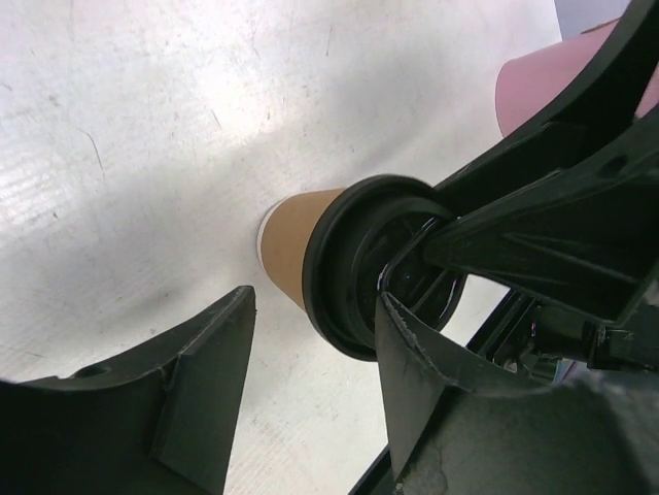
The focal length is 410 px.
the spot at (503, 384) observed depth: 0.068 metres
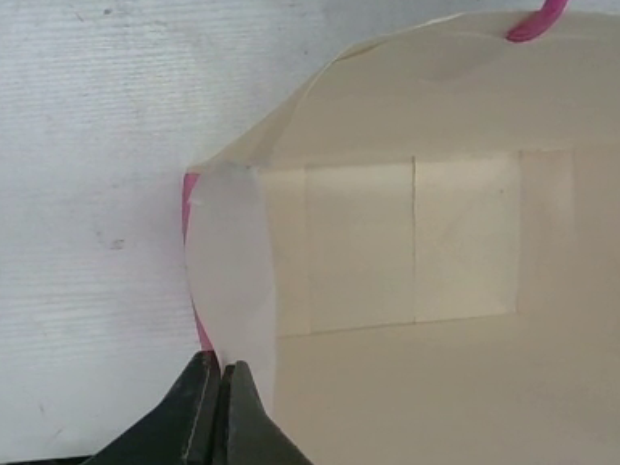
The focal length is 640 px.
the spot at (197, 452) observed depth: 0.084 metres
